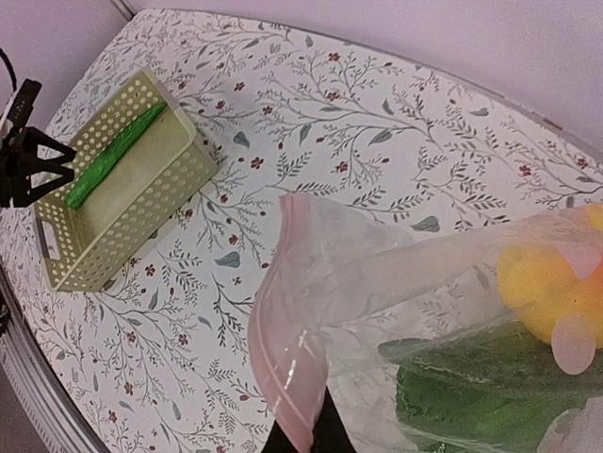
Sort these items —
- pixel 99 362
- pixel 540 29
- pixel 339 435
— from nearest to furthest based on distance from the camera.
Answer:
pixel 339 435 → pixel 540 29 → pixel 99 362

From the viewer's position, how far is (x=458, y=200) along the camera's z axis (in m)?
0.322

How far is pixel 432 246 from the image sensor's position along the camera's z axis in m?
0.314

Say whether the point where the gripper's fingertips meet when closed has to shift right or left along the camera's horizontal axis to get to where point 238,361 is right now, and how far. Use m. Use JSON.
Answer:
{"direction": "left", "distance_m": 0.072}

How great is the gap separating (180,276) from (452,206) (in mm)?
331

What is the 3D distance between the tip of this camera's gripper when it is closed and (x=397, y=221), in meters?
0.265

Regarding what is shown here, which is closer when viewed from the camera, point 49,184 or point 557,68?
point 557,68

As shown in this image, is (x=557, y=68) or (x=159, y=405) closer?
(x=557, y=68)

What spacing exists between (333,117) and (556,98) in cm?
29.2

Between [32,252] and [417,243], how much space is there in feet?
2.224

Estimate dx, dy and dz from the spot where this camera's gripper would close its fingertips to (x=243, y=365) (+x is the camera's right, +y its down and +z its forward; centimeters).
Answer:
(-6.7, 10.3, 23.5)

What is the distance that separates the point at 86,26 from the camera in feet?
1.931

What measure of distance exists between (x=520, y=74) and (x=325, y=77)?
0.260 meters

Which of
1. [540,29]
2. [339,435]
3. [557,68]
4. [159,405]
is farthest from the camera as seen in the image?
[159,405]

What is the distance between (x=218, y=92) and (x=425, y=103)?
0.302 meters

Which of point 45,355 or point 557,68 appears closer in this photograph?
point 557,68

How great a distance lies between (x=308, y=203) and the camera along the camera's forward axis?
0.358 metres

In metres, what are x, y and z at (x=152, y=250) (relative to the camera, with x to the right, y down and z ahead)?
(-0.203, 0.035, 0.400)

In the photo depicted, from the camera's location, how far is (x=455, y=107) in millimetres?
353

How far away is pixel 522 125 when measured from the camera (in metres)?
0.324

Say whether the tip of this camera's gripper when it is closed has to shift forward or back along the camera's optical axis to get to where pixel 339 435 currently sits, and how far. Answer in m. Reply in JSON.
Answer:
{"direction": "back", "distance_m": 0.032}

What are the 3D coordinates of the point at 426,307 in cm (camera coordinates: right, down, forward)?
(12.3, 8.2, 29.7)

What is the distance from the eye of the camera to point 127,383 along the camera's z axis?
355 mm

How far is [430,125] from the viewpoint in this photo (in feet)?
1.162

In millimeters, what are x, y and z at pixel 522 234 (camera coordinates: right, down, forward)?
(235, 10, 289)

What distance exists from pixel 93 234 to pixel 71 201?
7.5 centimetres

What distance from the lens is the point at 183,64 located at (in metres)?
0.500
